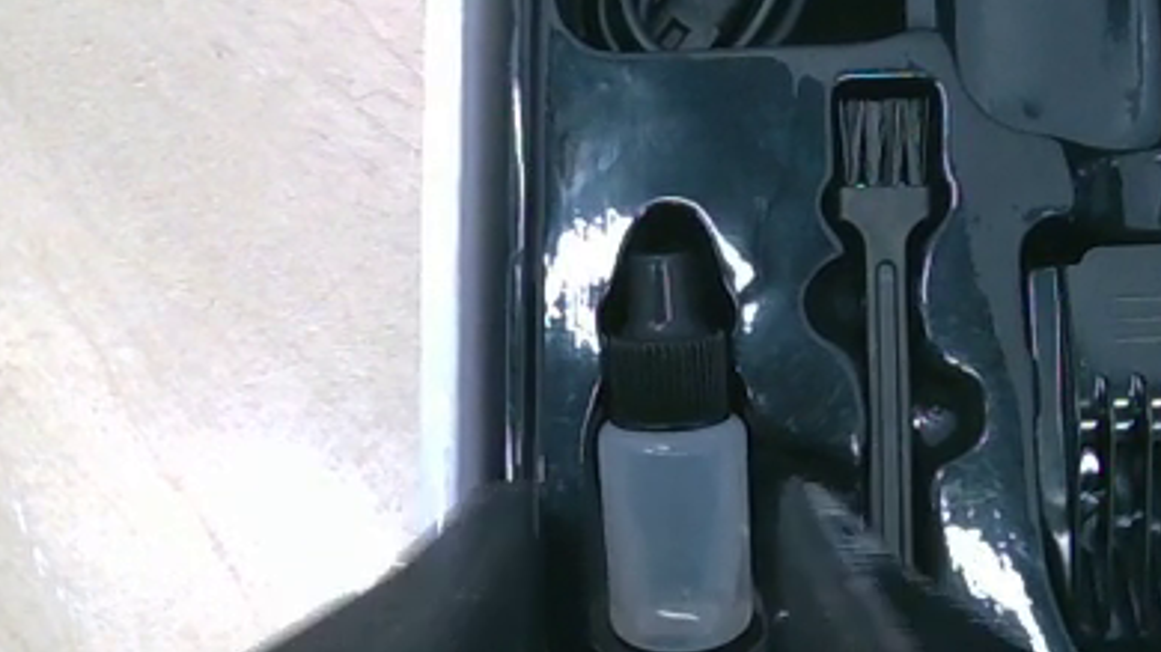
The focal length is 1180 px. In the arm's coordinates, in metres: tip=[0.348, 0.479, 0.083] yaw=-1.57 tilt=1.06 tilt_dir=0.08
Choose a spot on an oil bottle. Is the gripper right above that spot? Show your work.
Oil bottle: at (671, 498)
Where the gripper would land: (661, 511)
Offset right in the image ≈ 0.001 m
Offset up in the image ≈ 0.002 m
Image right, in the arm's axes = (cos(yaw), sin(yaw)) = (cos(-1.57), sin(-1.57)) = (0.001, -1.000)
Image up, in the arm's axes = (-sin(yaw), cos(yaw)) = (1.000, 0.001)
Move = offset right · image right + offset up · image up = 0.001 · (0.001, -1.000) + 0.002 · (1.000, 0.001) = (0.002, -0.001) m
Goal = tip + move = (0.348, 0.479) + (0.002, -0.001) = (0.350, 0.478) m
Distance to move = √(0.002² + (-0.001)²) = 0.002 m
Lined up (within 0.02 m)? 0.002 < 0.02, so yes
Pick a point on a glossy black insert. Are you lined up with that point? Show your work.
Glossy black insert: at (998, 203)
Where the gripper would land: (661, 511)
Offset right in the image ≈ 0.046 m
Offset up in the image ≈ 0.042 m
Image right, in the arm's axes = (cos(yaw), sin(yaw)) = (cos(-1.57), sin(-1.57)) = (0.001, -1.000)
Image up, in the arm's axes = (-sin(yaw), cos(yaw)) = (1.000, 0.001)
Move = offset right · image right + offset up · image up = 0.046 · (0.001, -1.000) + 0.042 · (1.000, 0.001) = (0.042, -0.046) m
Goal = tip + move = (0.348, 0.479) + (0.042, -0.046) = (0.390, 0.433) m
Distance to move = √(0.042² + (-0.046)²) = 0.062 m
Lined up (within 0.02 m)? 0.062 ≥ 0.02, so no
